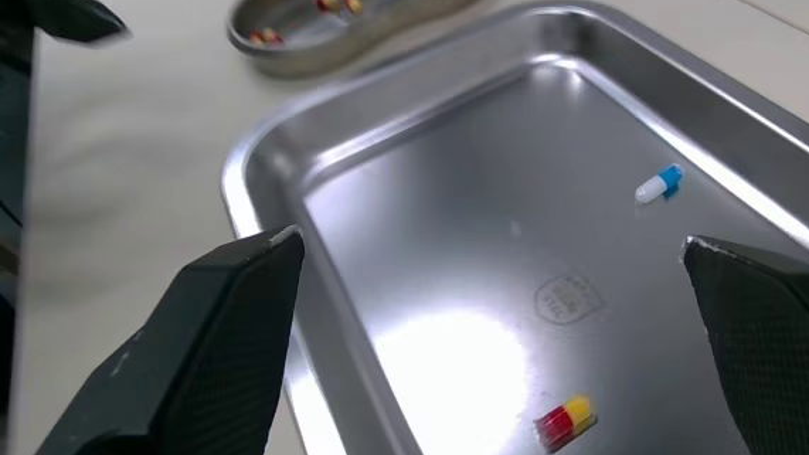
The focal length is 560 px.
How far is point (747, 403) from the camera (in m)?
0.08
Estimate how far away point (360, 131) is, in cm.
28.9
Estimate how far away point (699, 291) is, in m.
0.10
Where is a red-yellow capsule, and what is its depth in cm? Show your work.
Position in the image: (574, 417)
Edge pixels: (540, 439), (592, 406)
Span in pixels = √((592 - 540)² + (439 - 406)²) = 62 px
Real span ≈ 2.0 cm
Depth = focal length · real span / span in pixels = 560 · 2.0 / 62 = 18.1 cm
